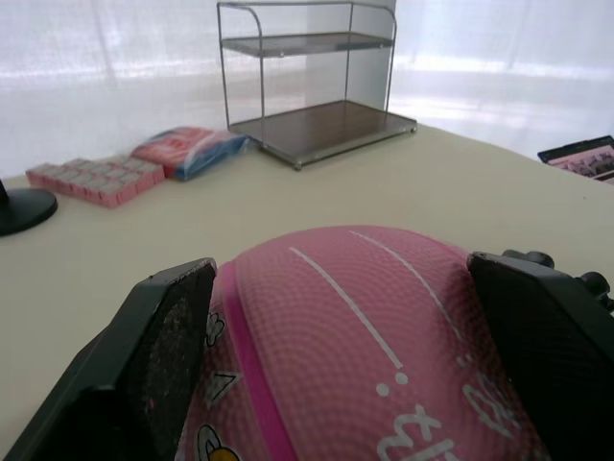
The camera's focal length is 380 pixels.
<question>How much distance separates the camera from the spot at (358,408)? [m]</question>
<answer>0.069 m</answer>
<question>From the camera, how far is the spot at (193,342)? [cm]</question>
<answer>8.3 cm</answer>
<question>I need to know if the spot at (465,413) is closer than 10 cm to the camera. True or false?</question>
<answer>True</answer>
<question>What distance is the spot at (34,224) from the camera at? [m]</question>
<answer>0.431 m</answer>
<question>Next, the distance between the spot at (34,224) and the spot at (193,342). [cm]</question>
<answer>45.6 cm</answer>
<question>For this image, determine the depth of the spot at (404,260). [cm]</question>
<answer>10.3 cm</answer>
